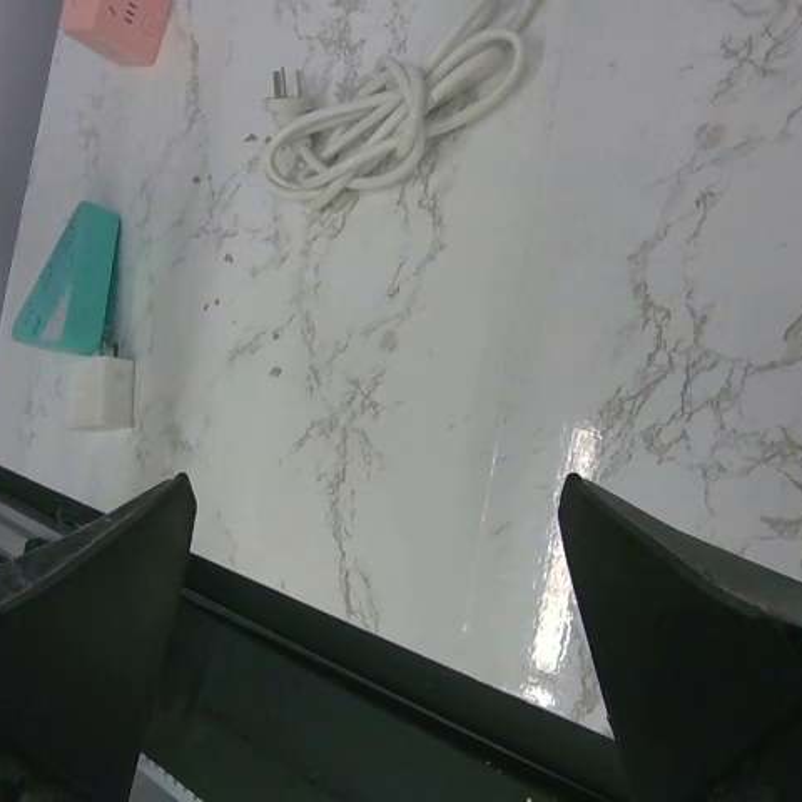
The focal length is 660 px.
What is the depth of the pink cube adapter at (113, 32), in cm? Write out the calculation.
Physical size ≈ 8.1 cm
Endpoints: (64, 32), (162, 32)
Apparent size = 162 − 64 = 98 px
Depth = focal length × physical size ÷ apparent size = 660 × 8.1 ÷ 98 = 54.6 cm
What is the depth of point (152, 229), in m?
0.547
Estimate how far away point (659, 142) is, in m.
0.314
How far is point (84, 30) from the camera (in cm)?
53.9
